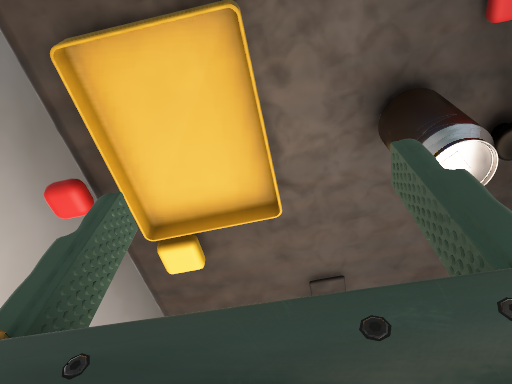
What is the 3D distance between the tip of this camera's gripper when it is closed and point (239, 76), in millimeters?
217

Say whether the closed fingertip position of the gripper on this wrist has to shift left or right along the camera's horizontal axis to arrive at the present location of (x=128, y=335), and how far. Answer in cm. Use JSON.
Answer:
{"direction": "left", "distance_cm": 2.3}

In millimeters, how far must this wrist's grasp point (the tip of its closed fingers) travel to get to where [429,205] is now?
68

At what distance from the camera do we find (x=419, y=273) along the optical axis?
517mm

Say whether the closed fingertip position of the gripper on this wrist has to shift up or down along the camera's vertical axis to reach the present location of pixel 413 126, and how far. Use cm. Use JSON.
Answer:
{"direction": "up", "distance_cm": 5.4}

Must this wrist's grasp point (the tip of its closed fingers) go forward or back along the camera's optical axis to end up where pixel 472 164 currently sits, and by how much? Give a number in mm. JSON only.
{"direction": "forward", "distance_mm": 134}

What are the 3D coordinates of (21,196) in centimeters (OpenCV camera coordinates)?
(-40.1, 0.8, 62.2)

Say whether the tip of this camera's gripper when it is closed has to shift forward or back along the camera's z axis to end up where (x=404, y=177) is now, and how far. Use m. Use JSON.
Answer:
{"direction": "back", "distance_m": 0.024}

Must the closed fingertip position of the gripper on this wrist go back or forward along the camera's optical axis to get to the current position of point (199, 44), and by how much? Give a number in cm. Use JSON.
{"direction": "forward", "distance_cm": 17.1}

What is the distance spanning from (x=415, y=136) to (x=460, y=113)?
4.1 cm

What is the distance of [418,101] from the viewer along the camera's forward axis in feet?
1.067

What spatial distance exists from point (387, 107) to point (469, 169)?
10.0 centimetres

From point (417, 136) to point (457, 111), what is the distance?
0.041 m

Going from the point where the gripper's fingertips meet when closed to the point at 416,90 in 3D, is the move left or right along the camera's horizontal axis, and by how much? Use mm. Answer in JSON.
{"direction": "right", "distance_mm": 151}

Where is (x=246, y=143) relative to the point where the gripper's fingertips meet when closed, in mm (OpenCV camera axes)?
(-10, -49, 229)

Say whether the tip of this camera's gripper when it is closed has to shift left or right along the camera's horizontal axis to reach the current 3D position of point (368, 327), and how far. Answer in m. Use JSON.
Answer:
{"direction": "right", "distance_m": 0.018}

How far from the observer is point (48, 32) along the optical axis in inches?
12.37

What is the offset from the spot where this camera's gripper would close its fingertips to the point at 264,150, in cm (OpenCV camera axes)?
(0.9, -4.2, 23.4)

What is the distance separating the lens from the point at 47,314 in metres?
0.099

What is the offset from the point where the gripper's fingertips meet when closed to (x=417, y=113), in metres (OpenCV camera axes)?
(0.139, -0.066, 0.161)
